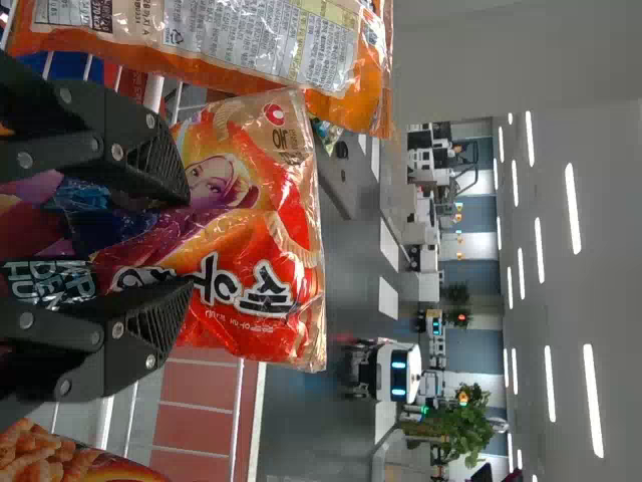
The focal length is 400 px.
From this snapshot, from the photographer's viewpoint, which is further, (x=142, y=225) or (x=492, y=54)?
(x=492, y=54)

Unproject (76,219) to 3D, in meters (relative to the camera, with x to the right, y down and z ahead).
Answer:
(-0.102, -0.008, 0.160)

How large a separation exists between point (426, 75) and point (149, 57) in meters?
1.985

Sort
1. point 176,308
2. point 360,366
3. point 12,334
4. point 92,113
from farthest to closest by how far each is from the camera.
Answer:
point 360,366 > point 176,308 > point 92,113 > point 12,334

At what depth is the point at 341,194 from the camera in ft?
4.763

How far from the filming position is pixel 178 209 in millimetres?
163

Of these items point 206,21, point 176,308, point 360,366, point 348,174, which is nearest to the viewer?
point 176,308

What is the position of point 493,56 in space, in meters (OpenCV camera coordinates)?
(0.769, -0.837, 1.801)

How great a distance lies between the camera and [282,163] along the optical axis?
16.4 cm

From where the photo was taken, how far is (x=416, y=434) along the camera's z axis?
6017 millimetres

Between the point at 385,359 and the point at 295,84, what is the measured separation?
13.089 feet

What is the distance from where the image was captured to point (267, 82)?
23.7 centimetres

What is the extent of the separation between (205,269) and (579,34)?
203.3 cm

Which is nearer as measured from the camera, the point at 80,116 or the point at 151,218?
the point at 80,116

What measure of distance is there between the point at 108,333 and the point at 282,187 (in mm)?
81

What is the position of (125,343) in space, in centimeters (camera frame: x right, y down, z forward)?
(-6.1, 3.2, 12.0)

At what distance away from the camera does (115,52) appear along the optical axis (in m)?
0.222

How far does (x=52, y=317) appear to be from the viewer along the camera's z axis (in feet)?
0.311

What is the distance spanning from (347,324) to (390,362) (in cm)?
58.0

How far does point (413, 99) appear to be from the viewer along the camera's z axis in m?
2.159

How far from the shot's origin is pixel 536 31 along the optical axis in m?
1.650

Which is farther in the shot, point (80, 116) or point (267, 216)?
point (267, 216)

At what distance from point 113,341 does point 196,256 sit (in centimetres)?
4.9
